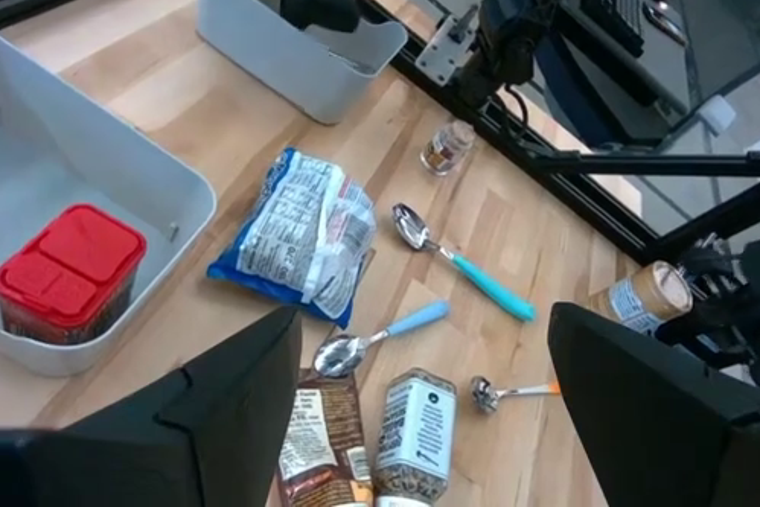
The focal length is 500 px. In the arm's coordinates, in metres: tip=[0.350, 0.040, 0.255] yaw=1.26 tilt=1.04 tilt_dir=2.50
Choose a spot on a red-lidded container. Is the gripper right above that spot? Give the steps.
Red-lidded container: at (70, 270)
Spot straight below the gripper: (187, 484)
Offset right in the picture ≈ -0.093 m
Offset up in the picture ≈ 0.083 m
Picture right, in the arm's axes = (cos(yaw), sin(yaw)) = (cos(1.26), sin(1.26)) = (0.306, 0.952)
Picture up, in the arm's axes = (-sin(yaw), cos(yaw)) = (-0.952, 0.306)
Move = offset right × picture right + offset up × picture up = -0.093 × (0.306, 0.952) + 0.083 × (-0.952, 0.306) = (-0.107, -0.063) m
Target = tip + move = (0.350, 0.040) + (-0.107, -0.063) = (0.243, -0.023) m
Distance to move = √((-0.107)² + (-0.063)²) = 0.124 m
Lined up (within 0.02 m)? 0.124 ≥ 0.02, so no
